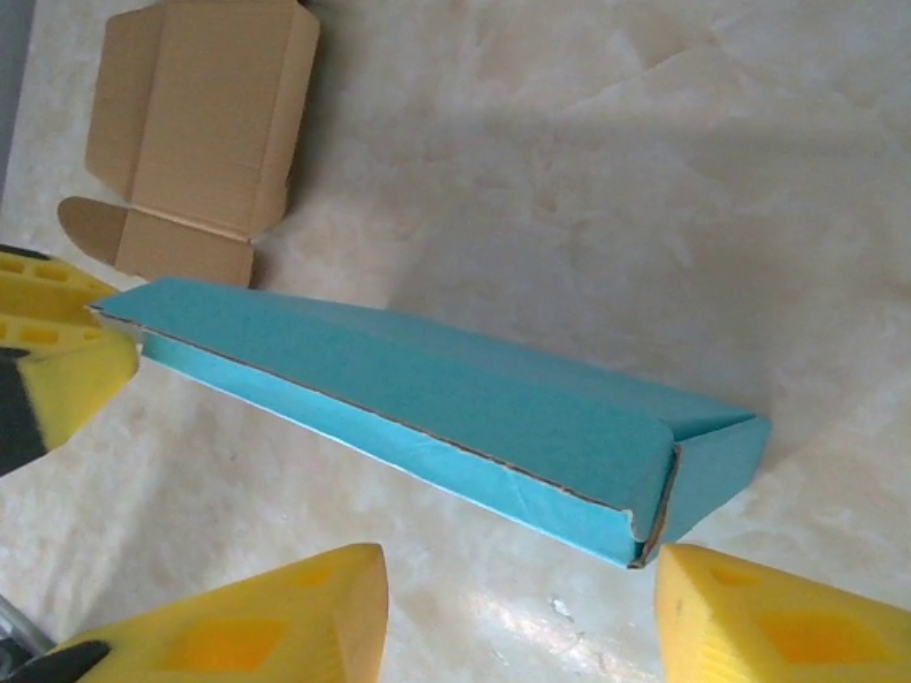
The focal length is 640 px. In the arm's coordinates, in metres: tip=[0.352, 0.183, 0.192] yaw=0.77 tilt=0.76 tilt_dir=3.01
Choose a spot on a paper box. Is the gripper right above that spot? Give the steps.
Paper box: at (609, 462)
Going straight down, the gripper lands at: (623, 530)
Offset right in the image ~ -0.004 m
Offset up in the image ~ 0.013 m
Image right, in the arm's axes = (cos(yaw), sin(yaw)) = (cos(0.77), sin(0.77)) = (0.718, 0.696)
Image up, in the arm's axes = (-sin(yaw), cos(yaw)) = (-0.696, 0.718)
Move = offset right * image right + offset up * image up = -0.004 * (0.718, 0.696) + 0.013 * (-0.696, 0.718) = (-0.012, 0.007) m
Goal = tip + move = (0.352, 0.183) + (-0.012, 0.007) = (0.340, 0.190) m
Distance to move = sqrt((-0.012)**2 + 0.007**2) = 0.014 m
Lined up (within 0.02 m)? 0.014 < 0.02, so yes
